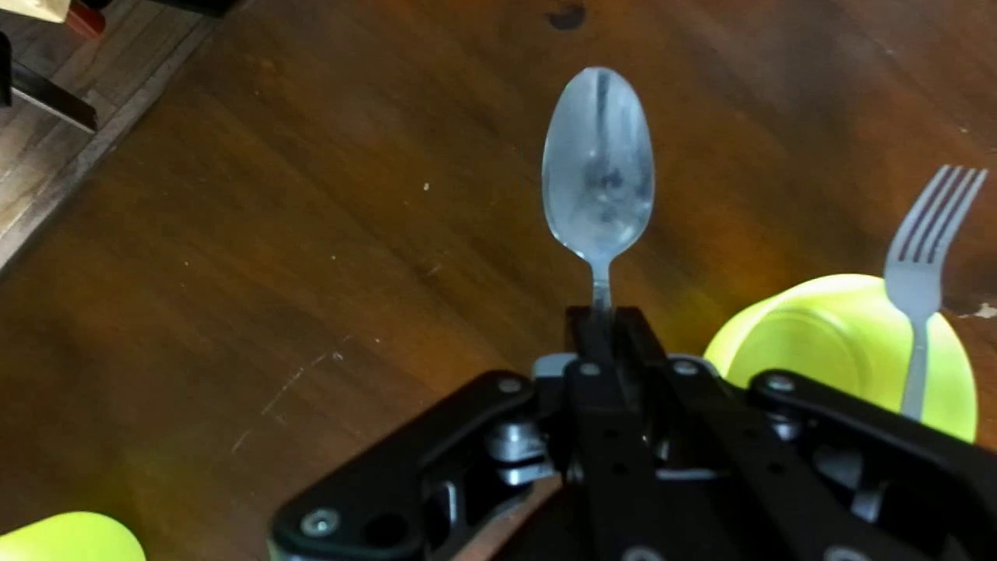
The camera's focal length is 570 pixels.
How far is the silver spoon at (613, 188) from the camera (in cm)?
16.8
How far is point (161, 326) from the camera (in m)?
0.257
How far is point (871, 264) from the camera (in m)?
0.293
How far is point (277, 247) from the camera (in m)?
0.262
